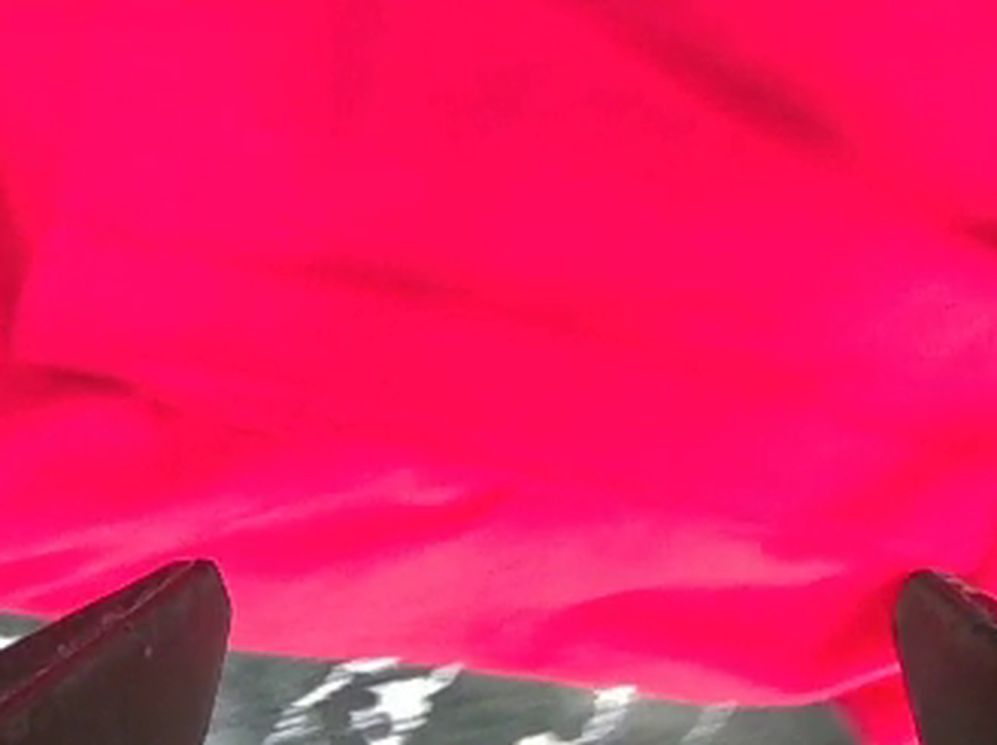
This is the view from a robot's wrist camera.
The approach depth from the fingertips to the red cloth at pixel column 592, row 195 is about 72 millimeters.
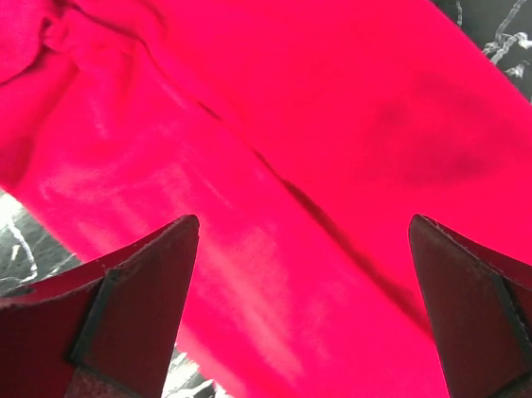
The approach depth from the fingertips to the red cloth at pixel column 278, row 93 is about 52 millimeters.
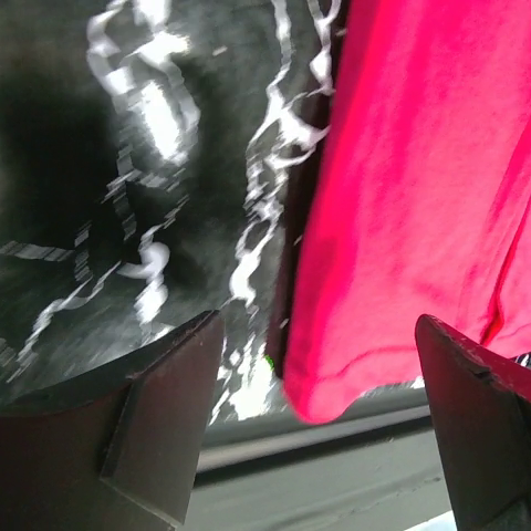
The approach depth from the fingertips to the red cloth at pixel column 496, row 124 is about 89 millimeters.
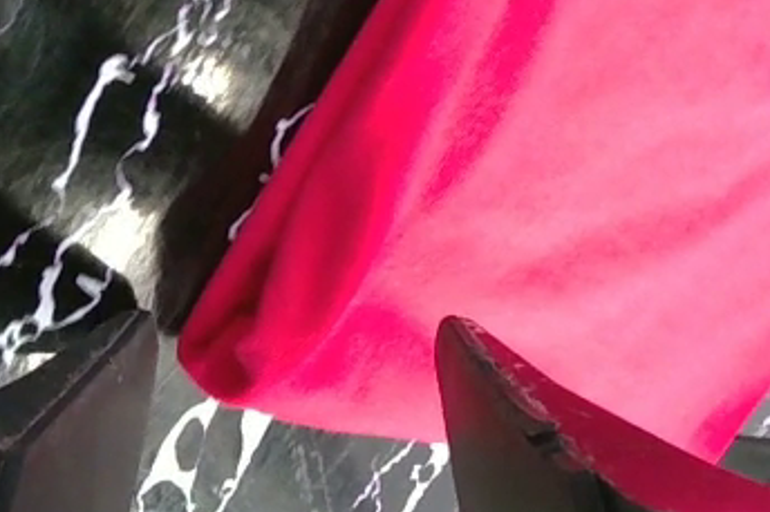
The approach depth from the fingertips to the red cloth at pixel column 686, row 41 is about 62 millimeters.
